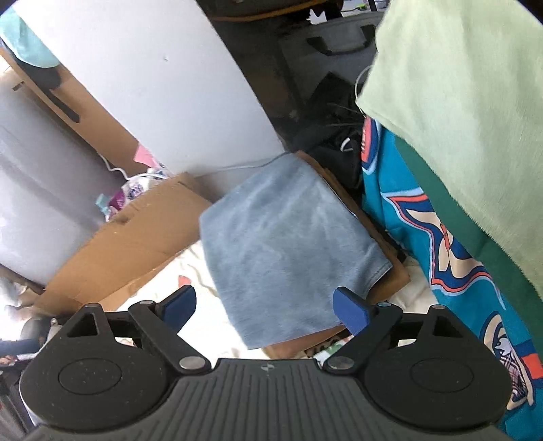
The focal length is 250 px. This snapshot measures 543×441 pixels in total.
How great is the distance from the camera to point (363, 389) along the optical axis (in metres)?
0.048

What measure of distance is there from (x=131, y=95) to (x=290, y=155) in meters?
0.333

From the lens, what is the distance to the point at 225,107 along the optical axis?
1.505 feet

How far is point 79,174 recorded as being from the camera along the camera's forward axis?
2.116ft

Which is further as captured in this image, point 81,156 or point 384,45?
point 81,156

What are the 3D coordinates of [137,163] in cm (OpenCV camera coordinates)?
(-45.0, -24.3, 76.7)

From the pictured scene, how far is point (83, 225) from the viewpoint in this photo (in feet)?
2.049

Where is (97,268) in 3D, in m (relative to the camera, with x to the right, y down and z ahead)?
(-0.537, 0.107, 0.664)

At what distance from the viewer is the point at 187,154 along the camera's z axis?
506 mm

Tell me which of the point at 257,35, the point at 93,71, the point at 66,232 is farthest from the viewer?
the point at 66,232

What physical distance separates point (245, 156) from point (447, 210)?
18.13 inches

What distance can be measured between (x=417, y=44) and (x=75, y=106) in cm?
86.4

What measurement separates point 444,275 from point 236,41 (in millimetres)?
653

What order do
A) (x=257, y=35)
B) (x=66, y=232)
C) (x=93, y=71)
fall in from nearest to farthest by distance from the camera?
(x=93, y=71), (x=257, y=35), (x=66, y=232)

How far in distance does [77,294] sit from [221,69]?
2.920ft

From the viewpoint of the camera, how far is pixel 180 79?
383 millimetres

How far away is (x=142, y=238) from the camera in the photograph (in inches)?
24.34

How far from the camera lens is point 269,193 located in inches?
17.90

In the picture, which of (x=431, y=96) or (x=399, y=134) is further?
(x=399, y=134)

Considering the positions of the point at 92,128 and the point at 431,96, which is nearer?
the point at 431,96

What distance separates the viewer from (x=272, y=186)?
45.8 centimetres

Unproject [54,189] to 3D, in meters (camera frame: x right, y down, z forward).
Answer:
(-0.616, -0.128, 0.528)

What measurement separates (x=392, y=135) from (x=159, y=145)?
0.428 m
